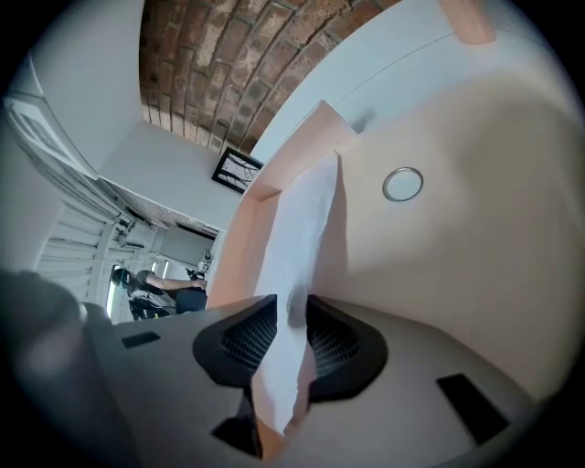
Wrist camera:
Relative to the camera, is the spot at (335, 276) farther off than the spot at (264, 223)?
no
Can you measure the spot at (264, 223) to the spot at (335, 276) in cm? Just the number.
16.3
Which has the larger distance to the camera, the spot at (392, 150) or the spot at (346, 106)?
spot at (346, 106)
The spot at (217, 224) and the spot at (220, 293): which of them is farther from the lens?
spot at (217, 224)
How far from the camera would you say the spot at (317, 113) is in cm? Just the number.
10.9
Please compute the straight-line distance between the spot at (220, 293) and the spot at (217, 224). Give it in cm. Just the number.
26.3
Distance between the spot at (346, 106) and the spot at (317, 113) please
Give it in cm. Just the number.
13.5
